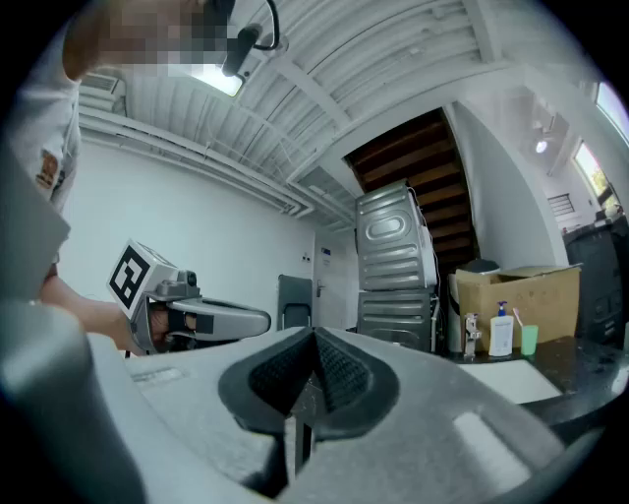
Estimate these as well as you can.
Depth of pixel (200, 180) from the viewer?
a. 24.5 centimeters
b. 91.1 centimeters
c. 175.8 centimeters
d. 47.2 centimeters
c
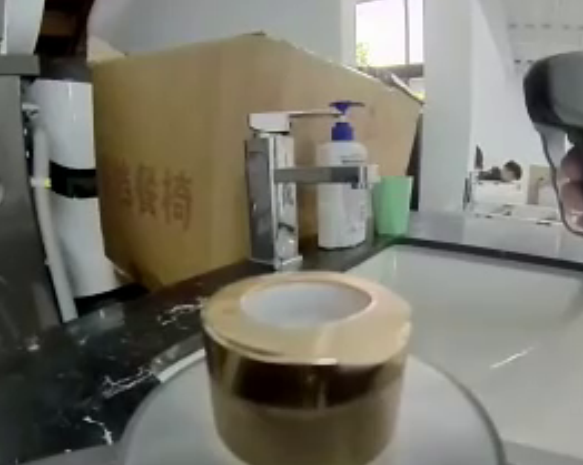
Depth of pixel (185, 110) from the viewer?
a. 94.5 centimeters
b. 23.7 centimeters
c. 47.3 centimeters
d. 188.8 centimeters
c
